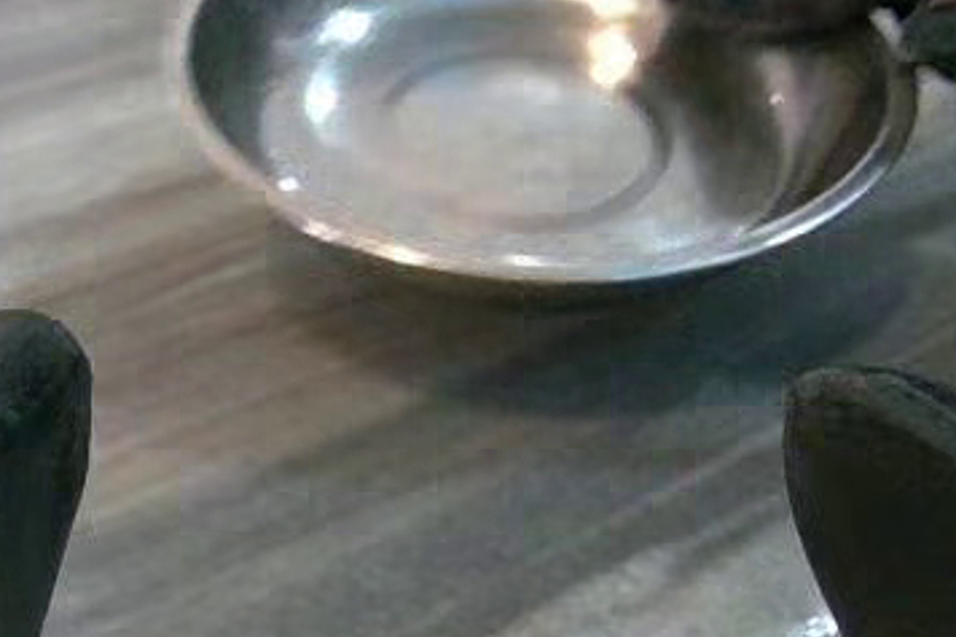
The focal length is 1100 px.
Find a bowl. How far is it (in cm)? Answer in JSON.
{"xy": [444, 65], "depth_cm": 29.3}
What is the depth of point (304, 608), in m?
0.170
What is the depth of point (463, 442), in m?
0.200
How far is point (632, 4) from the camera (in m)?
0.290
